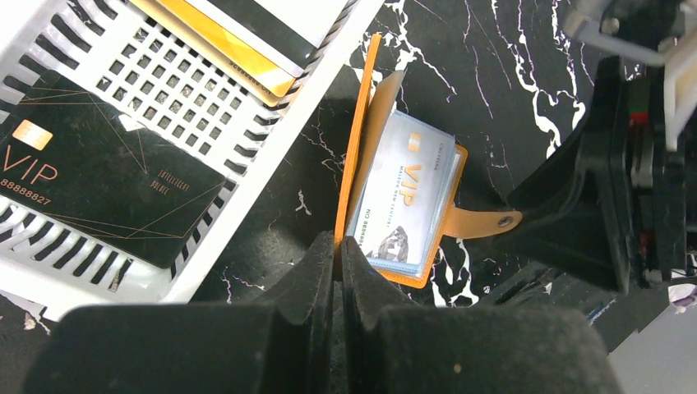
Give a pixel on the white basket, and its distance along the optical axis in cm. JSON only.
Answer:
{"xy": [272, 156], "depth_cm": 16.0}

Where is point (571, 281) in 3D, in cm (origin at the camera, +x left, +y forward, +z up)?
(-21.6, 33.1, -7.7)

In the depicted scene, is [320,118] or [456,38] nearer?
[320,118]

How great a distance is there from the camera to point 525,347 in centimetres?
3.1

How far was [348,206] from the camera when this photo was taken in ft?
0.481

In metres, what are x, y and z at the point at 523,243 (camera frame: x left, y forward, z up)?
(-0.119, 0.230, -0.028)

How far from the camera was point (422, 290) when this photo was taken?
0.256 metres

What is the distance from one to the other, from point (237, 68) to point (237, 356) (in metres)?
0.172

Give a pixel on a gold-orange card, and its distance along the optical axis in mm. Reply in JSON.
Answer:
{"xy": [233, 49], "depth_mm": 170}

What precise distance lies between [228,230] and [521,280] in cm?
25.6

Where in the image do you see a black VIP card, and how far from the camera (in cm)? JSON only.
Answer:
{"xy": [90, 176], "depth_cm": 15.6}

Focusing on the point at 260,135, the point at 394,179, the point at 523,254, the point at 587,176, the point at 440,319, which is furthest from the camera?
the point at 523,254

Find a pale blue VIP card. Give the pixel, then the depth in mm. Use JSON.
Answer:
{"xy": [403, 193], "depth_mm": 223}

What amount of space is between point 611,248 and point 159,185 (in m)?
0.225

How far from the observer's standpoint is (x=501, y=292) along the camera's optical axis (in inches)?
11.50

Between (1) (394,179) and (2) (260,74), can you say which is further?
(1) (394,179)

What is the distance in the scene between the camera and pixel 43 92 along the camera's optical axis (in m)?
0.146

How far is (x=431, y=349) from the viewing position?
0.031 meters

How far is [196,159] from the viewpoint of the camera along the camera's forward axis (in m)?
0.174

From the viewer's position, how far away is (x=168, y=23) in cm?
16.2

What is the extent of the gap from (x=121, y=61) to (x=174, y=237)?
0.086m
